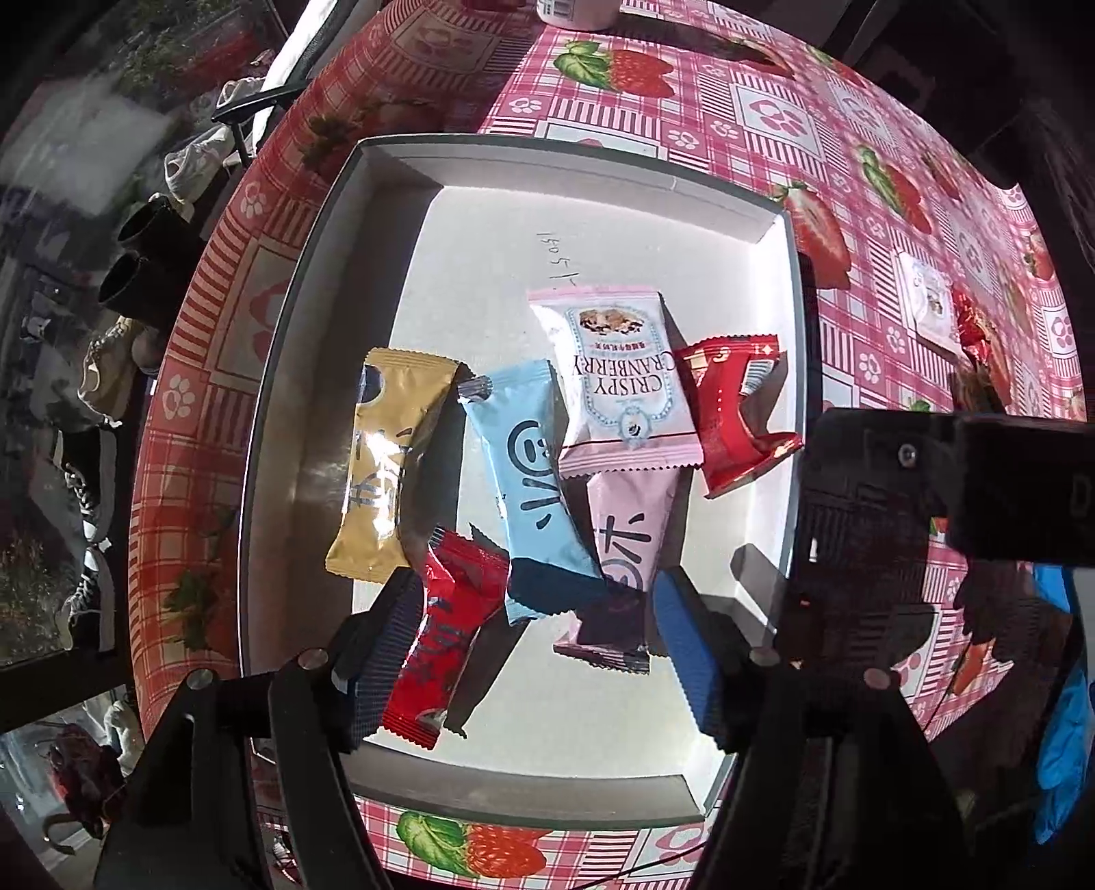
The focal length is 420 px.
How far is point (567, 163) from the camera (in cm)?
15.3
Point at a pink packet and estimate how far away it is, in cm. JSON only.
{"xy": [614, 357], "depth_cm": 15.0}
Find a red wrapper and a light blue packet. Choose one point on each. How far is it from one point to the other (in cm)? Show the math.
Red wrapper: pixel (465, 576), depth ~ 14.7 cm
Light blue packet: pixel (511, 406), depth ~ 15.7 cm
Offset across the image ~ 6.4 cm
Depth offset = 15.7 - 14.7 = 1.0 cm
Total distance = sqrt(offset across the image**2 + depth offset**2) = sqrt(6.4**2 + 1.0**2) = 6.5 cm
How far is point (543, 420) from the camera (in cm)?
15.4
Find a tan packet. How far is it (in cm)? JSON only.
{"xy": [393, 424], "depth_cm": 15.3}
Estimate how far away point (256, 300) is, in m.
0.147
